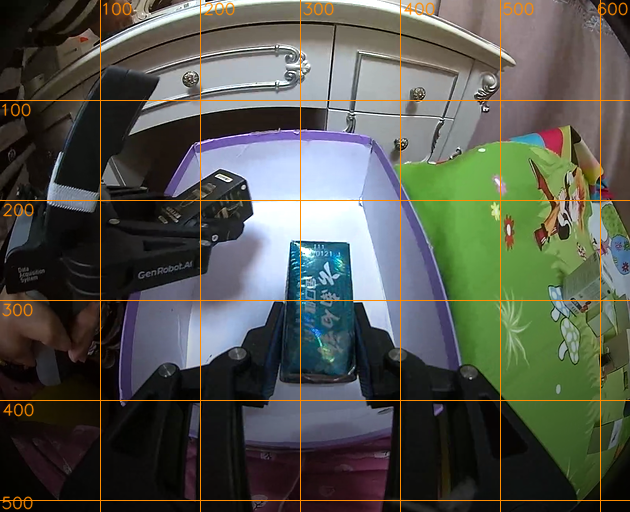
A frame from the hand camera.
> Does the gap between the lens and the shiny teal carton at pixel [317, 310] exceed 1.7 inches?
Yep
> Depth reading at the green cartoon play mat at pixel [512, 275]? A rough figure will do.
Approximately 7 inches
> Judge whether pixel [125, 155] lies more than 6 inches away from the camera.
Yep
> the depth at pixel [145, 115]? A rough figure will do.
Approximately 12 inches
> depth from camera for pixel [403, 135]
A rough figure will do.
Approximately 16 inches
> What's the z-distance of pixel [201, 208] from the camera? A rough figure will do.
Approximately 6 inches
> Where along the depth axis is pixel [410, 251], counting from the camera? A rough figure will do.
Approximately 8 inches
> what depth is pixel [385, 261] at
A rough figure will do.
Approximately 11 inches
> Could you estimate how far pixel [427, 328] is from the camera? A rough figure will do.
Approximately 7 inches
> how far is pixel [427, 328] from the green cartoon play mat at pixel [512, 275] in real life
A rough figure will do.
Approximately 4 inches
